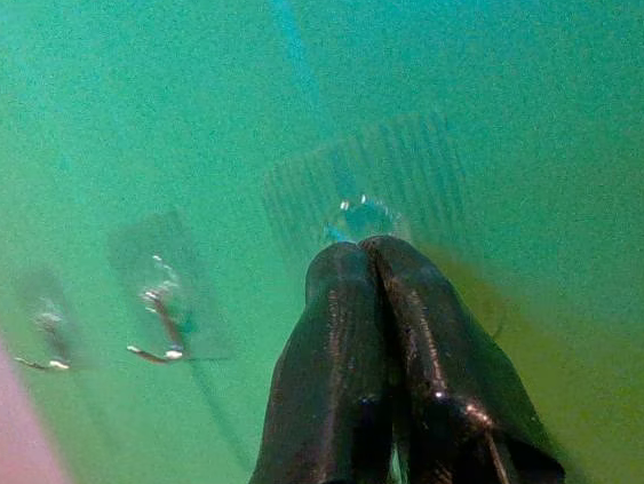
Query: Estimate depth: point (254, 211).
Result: 5.2 in
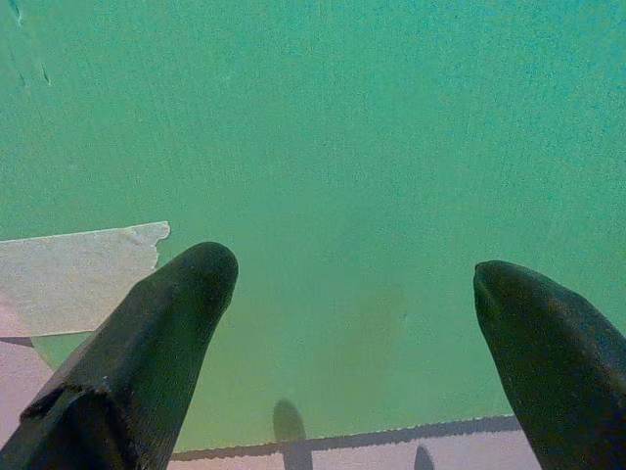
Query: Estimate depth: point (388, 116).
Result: 5.4 in
